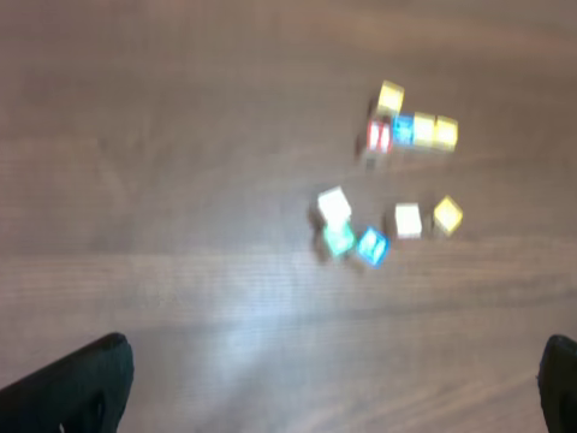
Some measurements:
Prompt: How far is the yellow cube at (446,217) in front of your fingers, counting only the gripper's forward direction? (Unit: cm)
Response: 33.7

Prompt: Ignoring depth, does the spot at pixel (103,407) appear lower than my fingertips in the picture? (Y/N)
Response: Y

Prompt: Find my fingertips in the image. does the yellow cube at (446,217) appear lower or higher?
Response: higher

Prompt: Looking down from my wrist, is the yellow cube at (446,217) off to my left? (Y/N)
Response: N

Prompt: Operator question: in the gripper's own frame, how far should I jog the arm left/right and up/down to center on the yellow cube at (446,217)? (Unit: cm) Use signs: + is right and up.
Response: [13.5, -12.7]

